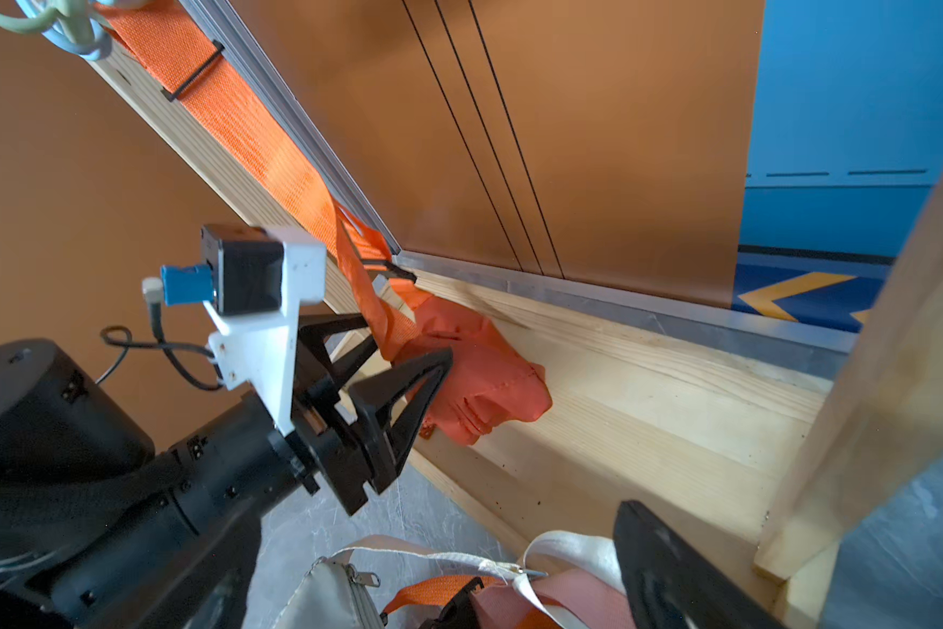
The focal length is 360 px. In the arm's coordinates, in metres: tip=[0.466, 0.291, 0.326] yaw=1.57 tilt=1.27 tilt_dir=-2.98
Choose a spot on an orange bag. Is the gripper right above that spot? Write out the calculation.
Orange bag: at (486, 380)
Where the gripper would land: (595, 624)
Offset right in the picture ≈ -0.020 m
Offset up in the picture ≈ 0.116 m
Picture right, in the arm's axes = (cos(yaw), sin(yaw)) = (cos(1.57), sin(1.57)) = (0.001, 1.000)
Picture up, in the arm's axes = (-sin(yaw), cos(yaw)) = (-1.000, 0.001)
Move = offset right · picture right + offset up · picture up = -0.020 · (0.001, 1.000) + 0.116 · (-1.000, 0.001) = (-0.116, -0.020) m
Target = tip + move = (0.466, 0.291) + (-0.116, -0.020) = (0.350, 0.271) m
Distance to move = √((-0.116)² + (-0.020)²) = 0.118 m
Lined up (within 0.02 m)? 0.118 ≥ 0.02, so no
